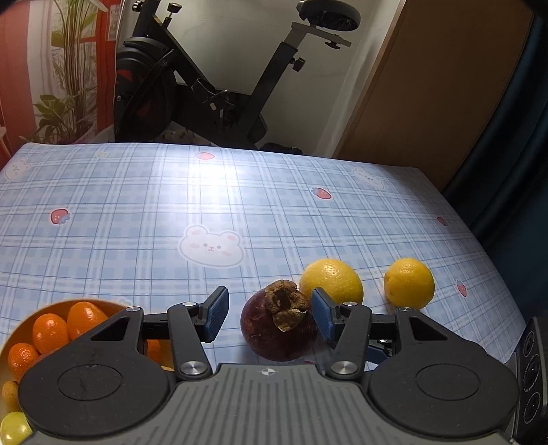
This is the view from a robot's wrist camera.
**the depth at the bench at (137,212)? Roughly is fine.**
About 10 inches.

**Given the spot at pixel (469,169) and the mangosteen at (278,325), return the one farther from the camera.**
It would be the spot at pixel (469,169).

**If I'm looking through this camera, how far away is the exercise bike at (205,86)? Roughly is fine.**
Roughly 27 inches from the viewpoint.

**What is the true 3D distance from the spot at pixel (295,366) to the mangosteen at (278,325)? Roughly is fine.**
Estimated: 4 inches.

**Say whether the spot at pixel (418,116) is located less than 40 inches from the camera that shot this. Reply YES or NO.**
YES

**Given 12 inches, is the spot at pixel (77,266) nearer the camera than that? Reply YES or NO.**
YES

**How far from the camera would you say the spot at pixel (72,107) is? Roughly is fine.**
About 23 inches from the camera.

**Roughly how much farther back than the spot at pixel (295,366) is the spot at pixel (214,63)? Roughly is fine.**
37 inches farther.

